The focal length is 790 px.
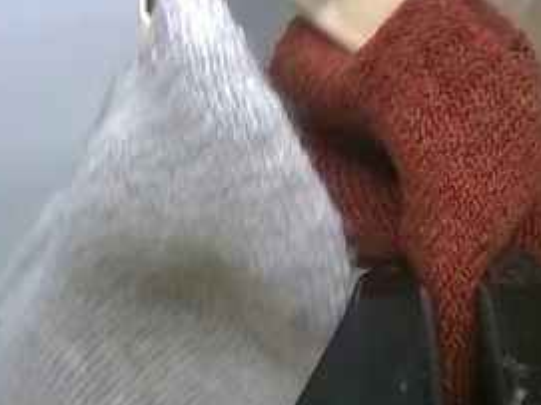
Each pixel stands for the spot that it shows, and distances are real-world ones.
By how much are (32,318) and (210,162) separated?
1.58 inches

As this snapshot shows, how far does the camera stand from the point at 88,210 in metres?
0.103

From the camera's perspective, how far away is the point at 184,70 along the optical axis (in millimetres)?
95

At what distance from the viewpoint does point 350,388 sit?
2.74 inches

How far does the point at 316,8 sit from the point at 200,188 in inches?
1.22

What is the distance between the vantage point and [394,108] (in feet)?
0.284

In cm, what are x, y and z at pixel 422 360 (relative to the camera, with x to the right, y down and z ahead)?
(1.4, 1.4, 7.0)

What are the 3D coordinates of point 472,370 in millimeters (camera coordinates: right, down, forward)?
(21, 17, 78)

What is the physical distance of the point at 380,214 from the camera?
9.1cm

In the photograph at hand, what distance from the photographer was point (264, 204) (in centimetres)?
8.9

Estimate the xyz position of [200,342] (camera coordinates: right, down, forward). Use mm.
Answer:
(-8, 17, 97)

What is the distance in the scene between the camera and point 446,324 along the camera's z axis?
0.080 metres

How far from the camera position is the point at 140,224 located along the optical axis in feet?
0.318

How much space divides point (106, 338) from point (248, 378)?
0.020 m

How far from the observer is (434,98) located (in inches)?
3.39

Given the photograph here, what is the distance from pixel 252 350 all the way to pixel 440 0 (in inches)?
1.86
